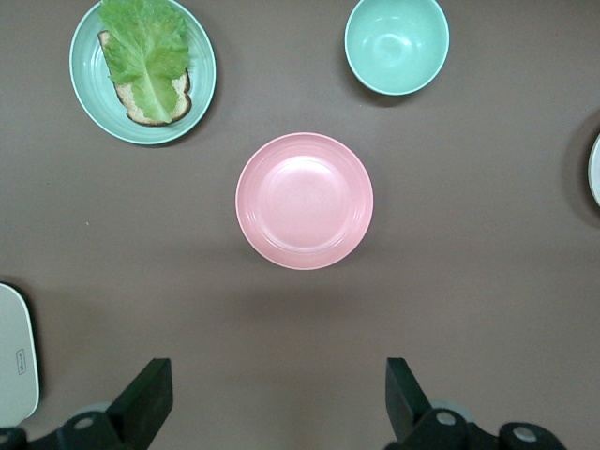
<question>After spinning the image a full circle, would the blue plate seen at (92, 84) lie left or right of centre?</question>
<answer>left</answer>
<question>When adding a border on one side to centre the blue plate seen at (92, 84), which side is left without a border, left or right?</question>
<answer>right</answer>
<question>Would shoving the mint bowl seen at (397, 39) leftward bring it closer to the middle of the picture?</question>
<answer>yes</answer>
